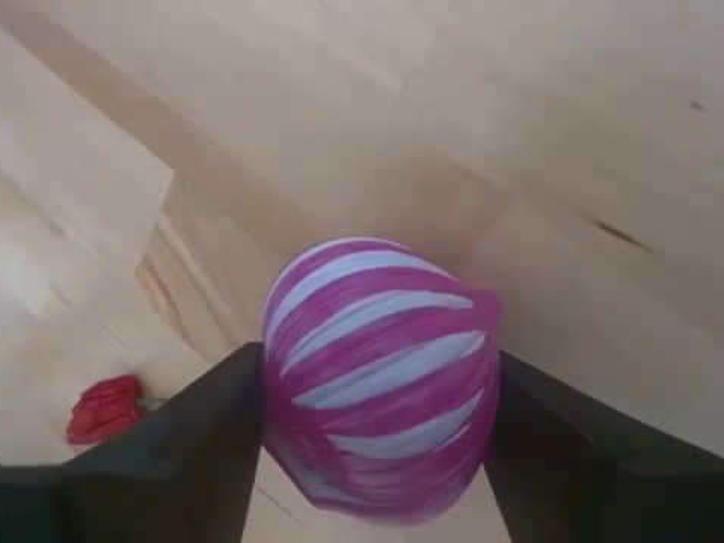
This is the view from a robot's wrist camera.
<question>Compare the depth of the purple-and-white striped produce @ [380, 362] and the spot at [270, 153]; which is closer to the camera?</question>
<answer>The purple-and-white striped produce @ [380, 362].</answer>
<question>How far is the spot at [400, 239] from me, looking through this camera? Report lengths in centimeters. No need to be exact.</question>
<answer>The camera is 11 cm from the spot at [400, 239].</answer>
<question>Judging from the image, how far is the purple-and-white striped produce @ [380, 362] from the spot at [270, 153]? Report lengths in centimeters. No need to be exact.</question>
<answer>About 7 cm apart.</answer>
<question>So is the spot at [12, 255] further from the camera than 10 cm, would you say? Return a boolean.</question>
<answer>true</answer>
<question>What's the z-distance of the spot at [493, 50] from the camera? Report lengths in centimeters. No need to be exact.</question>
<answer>About 10 cm from the camera.</answer>
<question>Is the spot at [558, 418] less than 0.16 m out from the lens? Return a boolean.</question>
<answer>true</answer>
